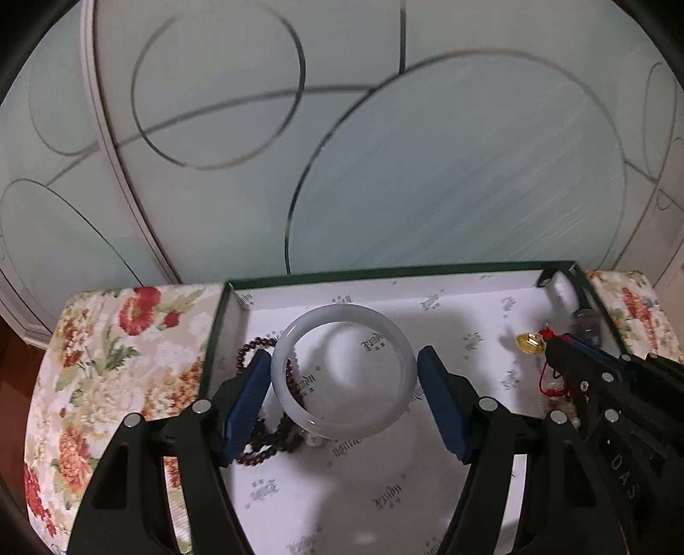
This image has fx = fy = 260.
3D distance between the surface at x=408, y=163 and the surface at x=251, y=392 = 19.4 cm
3D distance between the surface at x=423, y=398 and the surface at x=158, y=158 = 28.2 cm
3D distance between the surface at x=356, y=395 and the surface at x=481, y=252 = 20.9 cm
the surface at x=158, y=158 depth value = 16.4 cm
the surface at x=481, y=252 compared to the surface at x=251, y=392, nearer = the surface at x=251, y=392
camera depth of the surface at x=423, y=398 = 15.4 cm
